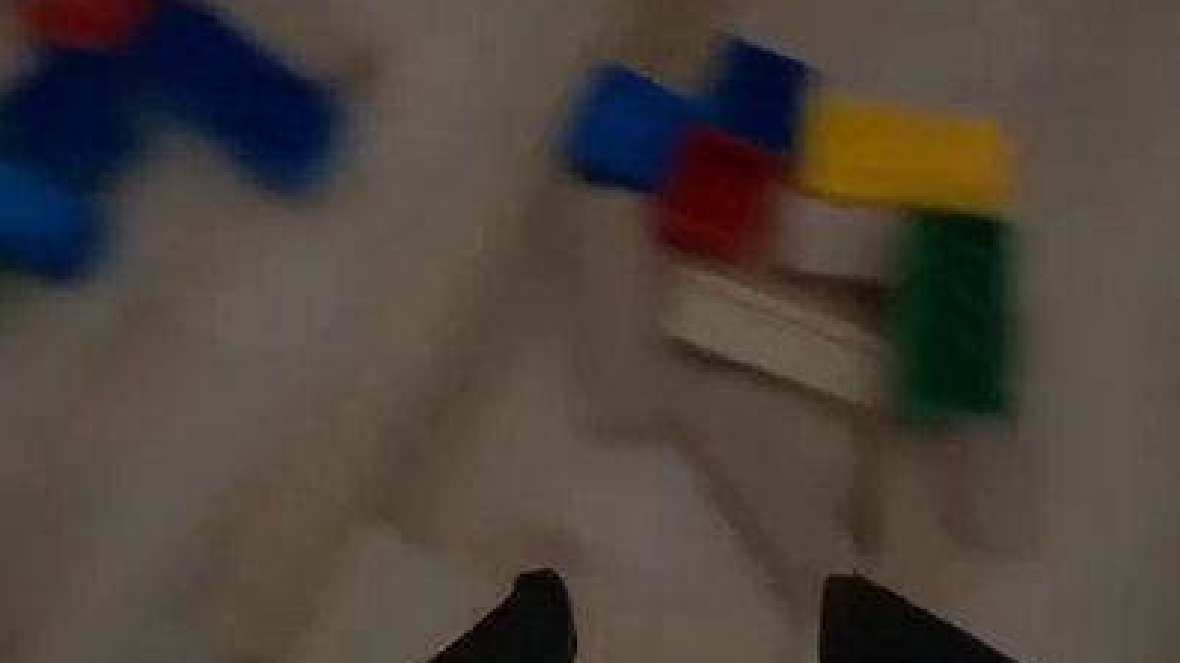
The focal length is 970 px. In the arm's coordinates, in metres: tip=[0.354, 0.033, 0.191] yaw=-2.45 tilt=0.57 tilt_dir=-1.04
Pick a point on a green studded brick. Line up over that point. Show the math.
Green studded brick: at (955, 307)
Where the gripper would land: (595, 652)
Error right in the image ≈ 0.104 m
Error up in the image ≈ 0.100 m
Image right, in the arm's axes = (cos(yaw), sin(yaw)) = (cos(-2.45), sin(-2.45)) = (-0.770, -0.638)
Image up, in the arm's axes = (-sin(yaw), cos(yaw)) = (0.638, -0.770)
Move = error right × image right + error up × image up = 0.104 × (-0.770, -0.638) + 0.100 × (0.638, -0.770) = (-0.016, -0.143) m
Goal = tip + move = (0.354, 0.033) + (-0.016, -0.143) = (0.338, -0.110) m
Length of the move = √((-0.016)² + (-0.143)²) = 0.144 m
Lined up before moving (within 0.02 m)? 0.144 ≥ 0.02, so no
